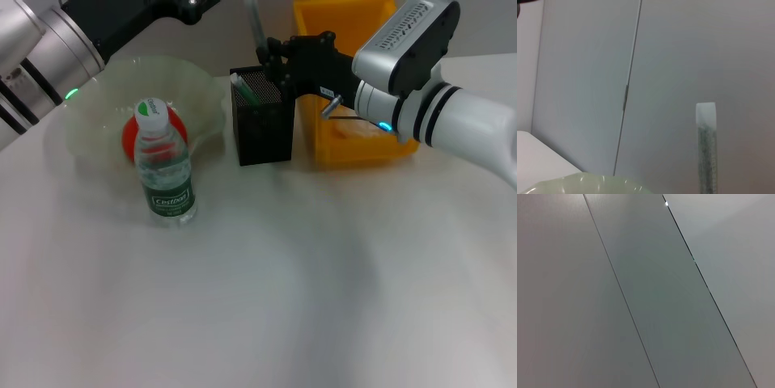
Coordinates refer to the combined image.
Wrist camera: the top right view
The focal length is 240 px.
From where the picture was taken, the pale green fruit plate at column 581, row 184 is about four hundred two millimetres away.
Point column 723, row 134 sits three hundred twenty-four millimetres from the camera.
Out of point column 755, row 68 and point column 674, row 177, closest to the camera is point column 755, row 68.
